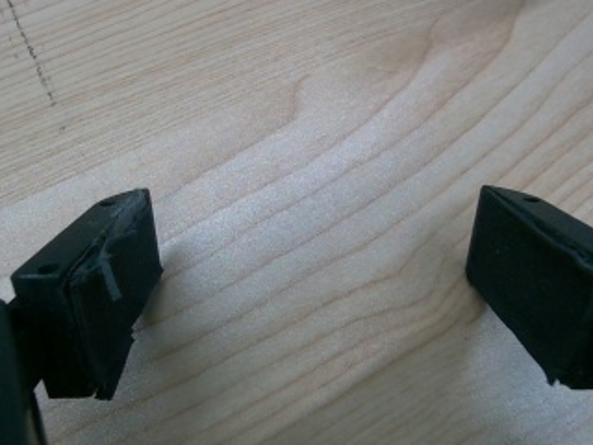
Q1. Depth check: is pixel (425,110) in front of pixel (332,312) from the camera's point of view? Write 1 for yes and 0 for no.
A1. 0

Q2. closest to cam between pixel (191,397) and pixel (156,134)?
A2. pixel (191,397)

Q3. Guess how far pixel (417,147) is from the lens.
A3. 12.2 centimeters

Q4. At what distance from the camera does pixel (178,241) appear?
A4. 10.7 centimeters

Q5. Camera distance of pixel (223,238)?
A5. 10.8 centimeters

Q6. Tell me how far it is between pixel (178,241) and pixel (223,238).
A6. 1.2 centimeters

